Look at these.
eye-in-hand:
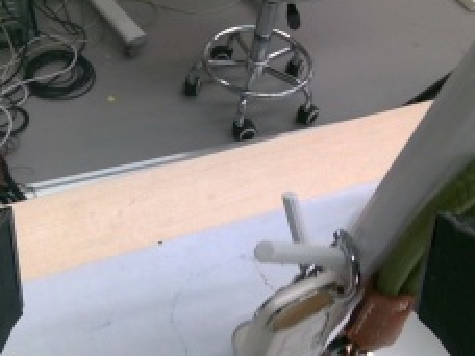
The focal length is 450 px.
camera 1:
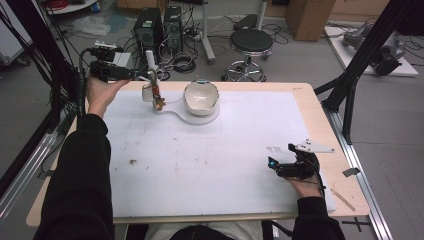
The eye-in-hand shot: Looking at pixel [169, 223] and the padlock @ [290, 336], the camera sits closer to the padlock @ [290, 336].
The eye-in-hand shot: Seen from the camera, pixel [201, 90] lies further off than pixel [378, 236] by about 128.7 centimeters.
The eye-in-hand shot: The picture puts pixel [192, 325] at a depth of 28.7 centimeters.
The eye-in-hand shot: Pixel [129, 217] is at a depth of 35.5 centimeters.
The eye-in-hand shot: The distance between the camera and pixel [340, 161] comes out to 42.7 centimeters.
